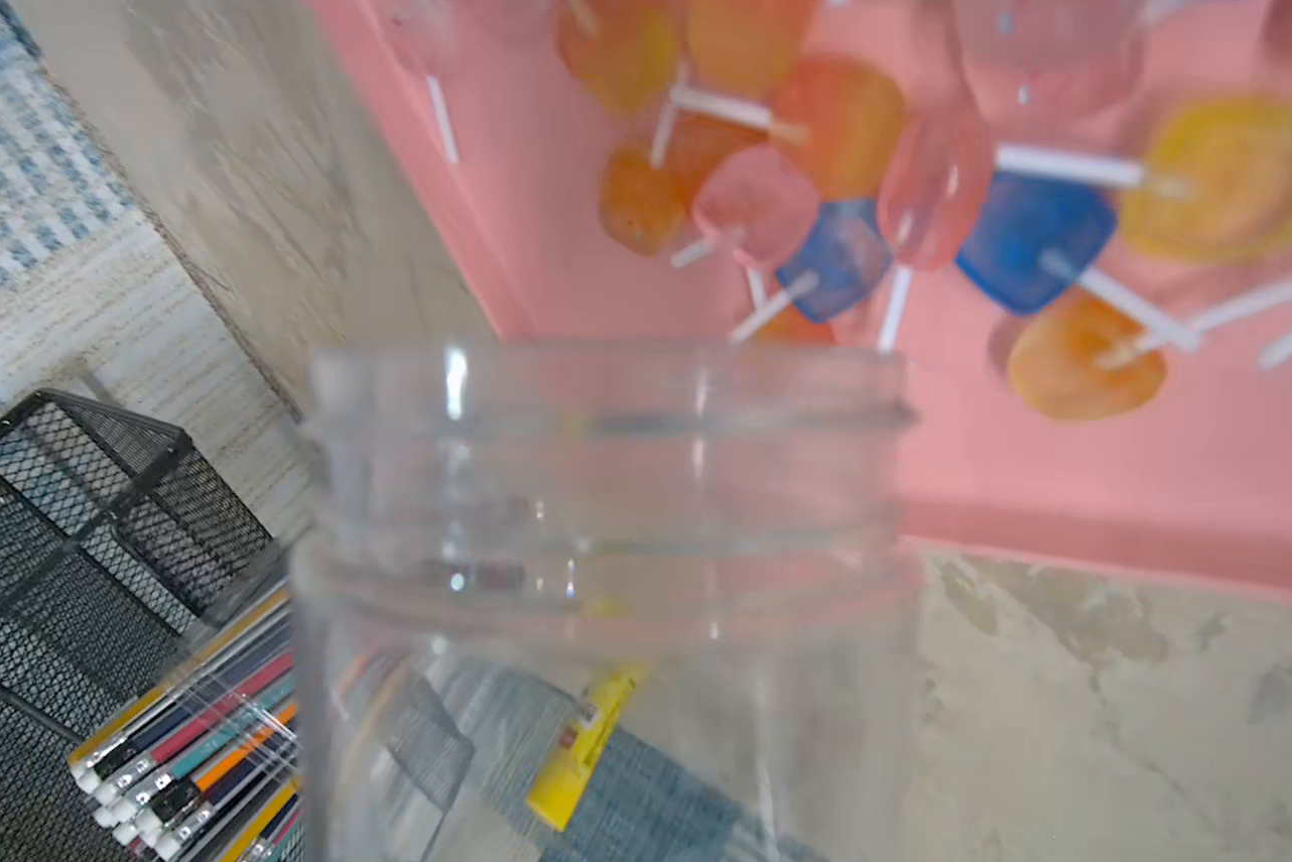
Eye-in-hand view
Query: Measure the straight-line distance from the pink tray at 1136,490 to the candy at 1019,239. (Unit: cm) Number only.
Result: 5.9
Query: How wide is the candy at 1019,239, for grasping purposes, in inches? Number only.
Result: 0.8
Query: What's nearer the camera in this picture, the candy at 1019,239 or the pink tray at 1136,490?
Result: candy
